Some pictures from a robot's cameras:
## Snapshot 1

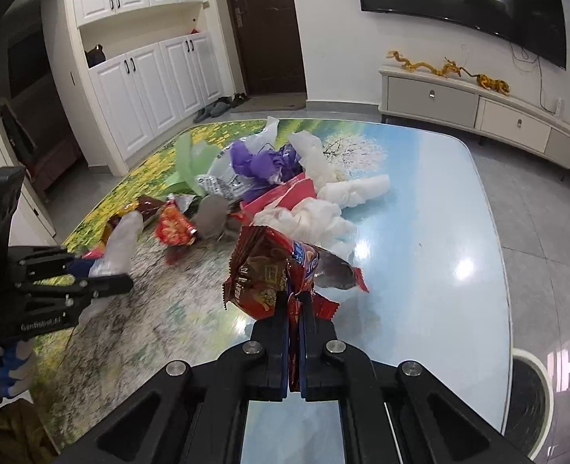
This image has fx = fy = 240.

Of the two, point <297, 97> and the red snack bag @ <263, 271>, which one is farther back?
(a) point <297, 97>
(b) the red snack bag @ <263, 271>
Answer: a
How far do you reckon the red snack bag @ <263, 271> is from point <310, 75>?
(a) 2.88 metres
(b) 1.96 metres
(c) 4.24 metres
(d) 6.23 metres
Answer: b
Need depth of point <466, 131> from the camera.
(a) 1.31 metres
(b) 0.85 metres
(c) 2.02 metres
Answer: a
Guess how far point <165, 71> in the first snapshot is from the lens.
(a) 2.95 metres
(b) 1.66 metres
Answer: b
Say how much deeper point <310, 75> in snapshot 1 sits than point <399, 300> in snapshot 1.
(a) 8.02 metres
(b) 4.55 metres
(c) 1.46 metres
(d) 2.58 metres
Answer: c
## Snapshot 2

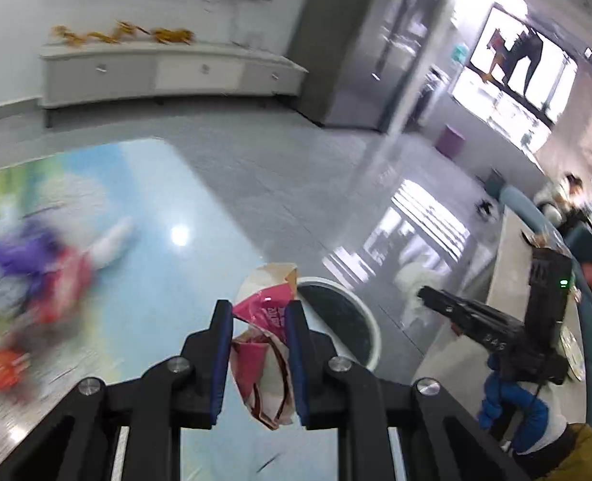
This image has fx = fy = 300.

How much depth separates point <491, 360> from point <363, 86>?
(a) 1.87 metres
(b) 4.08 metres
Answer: a
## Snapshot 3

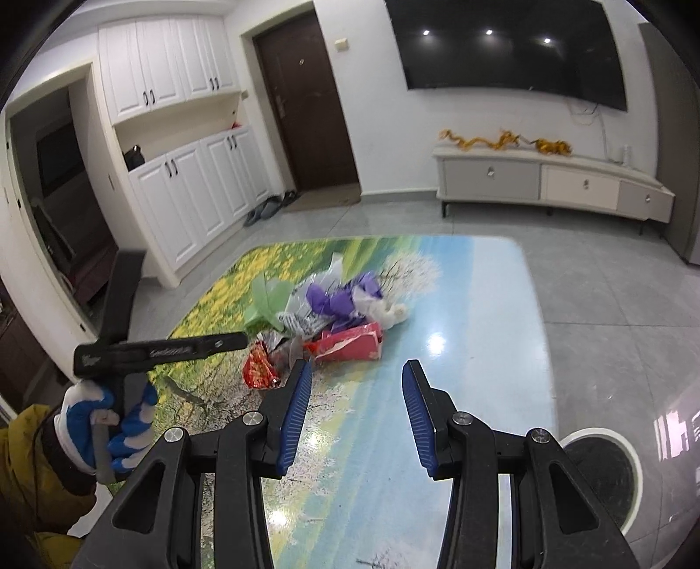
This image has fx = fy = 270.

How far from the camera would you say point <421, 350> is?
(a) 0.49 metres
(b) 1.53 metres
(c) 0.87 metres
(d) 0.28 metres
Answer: d
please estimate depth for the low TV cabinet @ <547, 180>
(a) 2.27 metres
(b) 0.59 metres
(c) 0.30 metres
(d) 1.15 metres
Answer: d
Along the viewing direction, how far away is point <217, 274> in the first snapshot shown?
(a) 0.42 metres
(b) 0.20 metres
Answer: b
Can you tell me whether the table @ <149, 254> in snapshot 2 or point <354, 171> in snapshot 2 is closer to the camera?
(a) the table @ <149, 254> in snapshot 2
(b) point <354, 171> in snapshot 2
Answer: a
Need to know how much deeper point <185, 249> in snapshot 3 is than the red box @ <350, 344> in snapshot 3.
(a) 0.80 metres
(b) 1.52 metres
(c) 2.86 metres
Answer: b
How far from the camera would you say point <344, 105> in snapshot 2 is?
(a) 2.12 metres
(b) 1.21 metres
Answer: a
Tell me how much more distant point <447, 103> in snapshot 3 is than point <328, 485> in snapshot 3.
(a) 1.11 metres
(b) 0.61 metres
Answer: a
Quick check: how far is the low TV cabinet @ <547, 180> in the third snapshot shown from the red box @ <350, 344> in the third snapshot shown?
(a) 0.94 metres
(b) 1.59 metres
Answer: b
